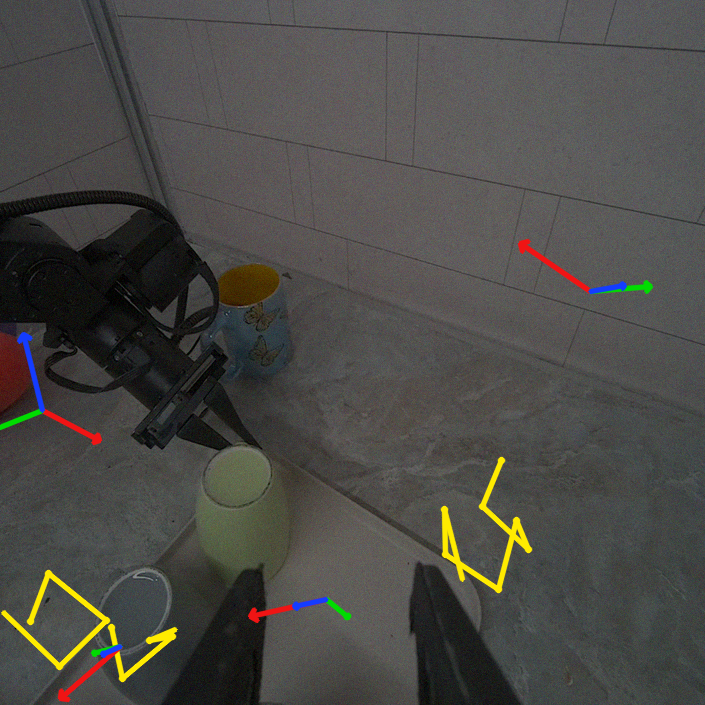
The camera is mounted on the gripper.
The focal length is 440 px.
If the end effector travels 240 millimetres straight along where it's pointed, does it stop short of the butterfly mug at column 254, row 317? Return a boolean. True
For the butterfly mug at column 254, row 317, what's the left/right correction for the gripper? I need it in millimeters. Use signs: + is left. 92
